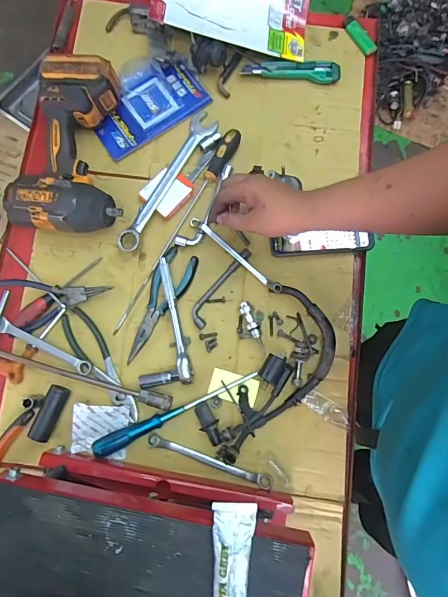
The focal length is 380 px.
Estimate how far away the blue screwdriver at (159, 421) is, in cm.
56.8
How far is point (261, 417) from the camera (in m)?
0.547
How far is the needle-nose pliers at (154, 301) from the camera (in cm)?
60.1
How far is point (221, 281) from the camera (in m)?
0.604
